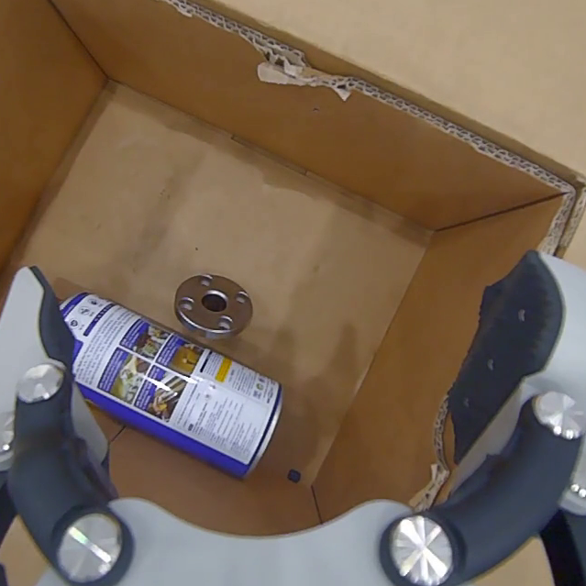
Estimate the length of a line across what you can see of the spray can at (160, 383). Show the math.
Actual size ≈ 6.1 cm
Endpoints: (139, 428), (183, 337)
Size in pixels = √((183 - 139)² + (428 - 337)²) = 101 px
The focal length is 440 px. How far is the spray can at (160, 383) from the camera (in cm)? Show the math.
Distance from the camera = focal length × actual size / size in pixels = 440 × 6.1 / 101 = 26.6 cm
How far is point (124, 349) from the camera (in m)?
0.27
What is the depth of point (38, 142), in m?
0.30
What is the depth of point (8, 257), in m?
0.33
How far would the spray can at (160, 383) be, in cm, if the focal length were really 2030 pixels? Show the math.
Distance from the camera = focal length × actual size / size in pixels = 2030 × 6.1 / 101 = 122.6 cm
